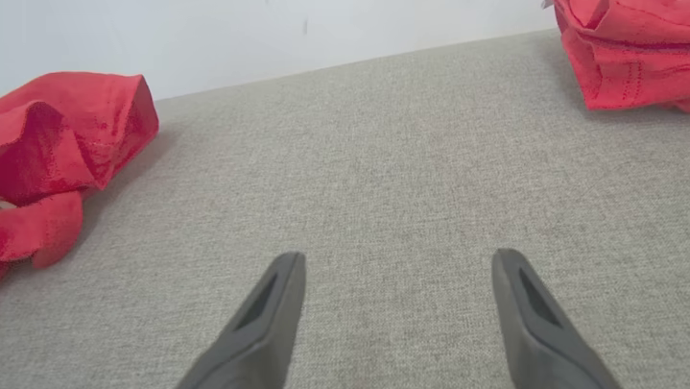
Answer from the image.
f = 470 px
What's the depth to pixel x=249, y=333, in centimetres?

Around 8.2 cm

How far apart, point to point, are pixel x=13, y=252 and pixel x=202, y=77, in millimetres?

Around 425 mm

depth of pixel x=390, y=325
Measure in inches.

Around 6.5 in

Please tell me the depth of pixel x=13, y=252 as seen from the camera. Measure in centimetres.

Around 23.0 cm

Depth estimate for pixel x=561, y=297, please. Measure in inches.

Around 6.0 in

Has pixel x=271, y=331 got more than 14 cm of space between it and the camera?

No

